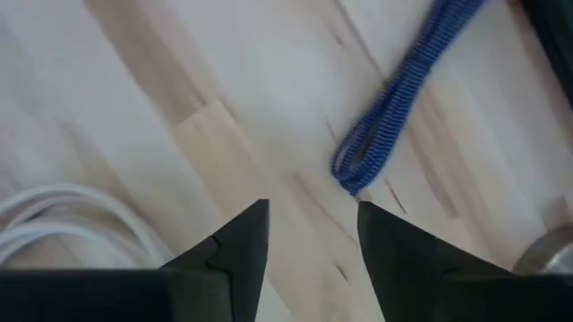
depth from camera for the point at (548, 29)
Roughly 174 millimetres.
Say how far the point at (548, 29) is from the point at (86, 258).
Roughly 322 millimetres.
Need depth of the point at (123, 255) from the camera.
Roughly 189 millimetres.
Depth of the point at (461, 259) from the viewer?
Roughly 64 millimetres.
Could you estimate how far the point at (156, 45) is from the camera?
Roughly 176 millimetres.
Not the pixel distance, the real one: how far is the point at (156, 45) from the point at (197, 236)?
Roughly 122 millimetres.
What depth would a depth sensor at the camera report for the point at (86, 258)?
Roughly 189 millimetres.
